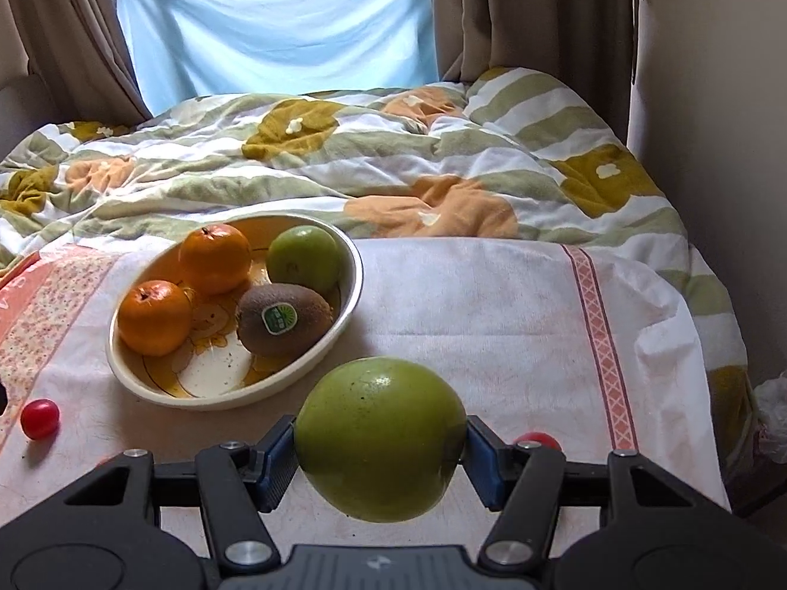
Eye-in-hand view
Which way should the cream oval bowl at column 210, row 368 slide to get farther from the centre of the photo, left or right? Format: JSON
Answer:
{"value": "left"}
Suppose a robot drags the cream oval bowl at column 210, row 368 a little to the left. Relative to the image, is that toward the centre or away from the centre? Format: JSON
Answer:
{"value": "away from the centre"}
